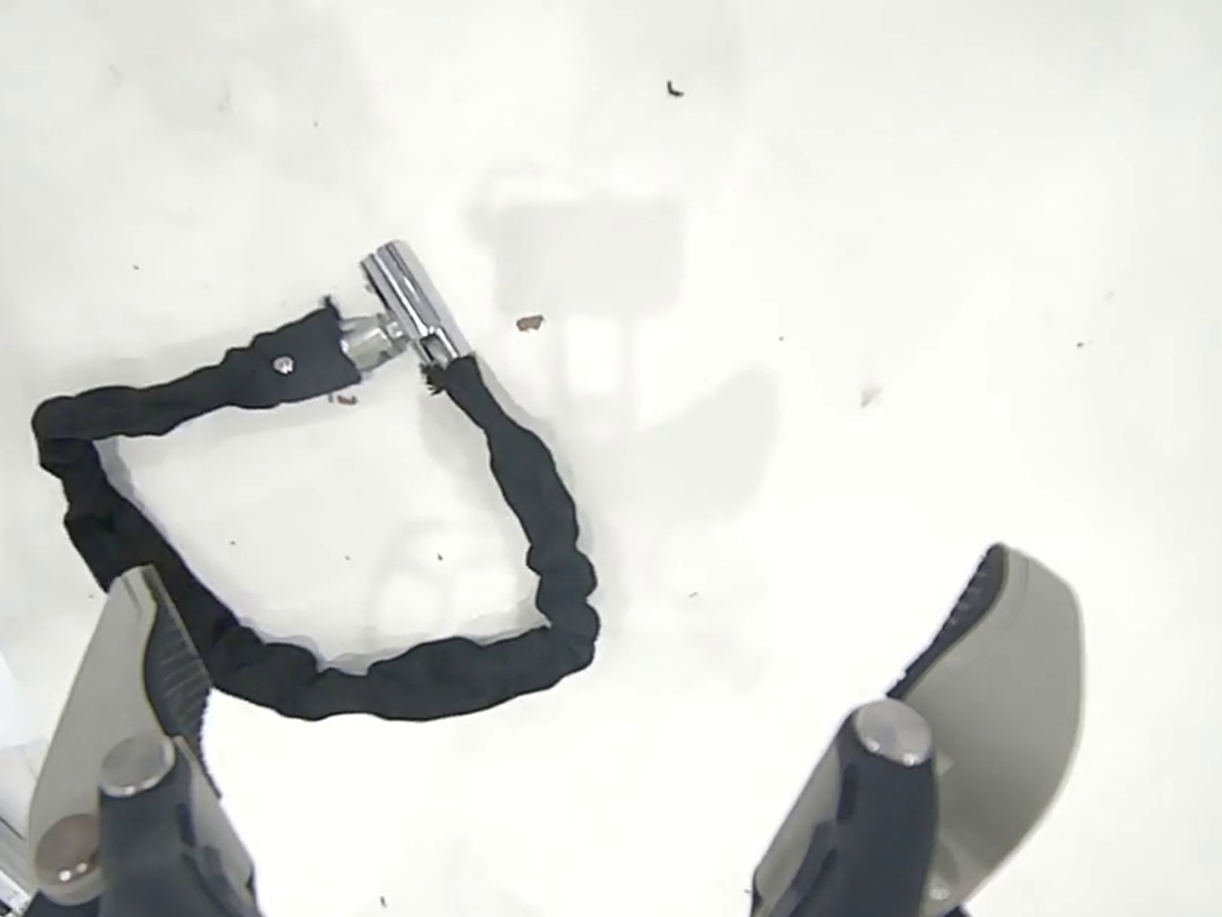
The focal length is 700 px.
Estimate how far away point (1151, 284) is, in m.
0.246
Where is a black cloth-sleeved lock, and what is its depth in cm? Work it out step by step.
Location: (322, 353)
Edge pixels: (242, 346), (413, 720)
Size in pixels = √((413 − 242)² + (720 − 346)²) = 411 px
Physical size ≈ 17.1 cm
Depth = focal length × physical size ÷ size in pixels = 700 × 17.1 ÷ 411 = 29.1 cm
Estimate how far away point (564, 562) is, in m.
0.280
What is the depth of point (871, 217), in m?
0.248
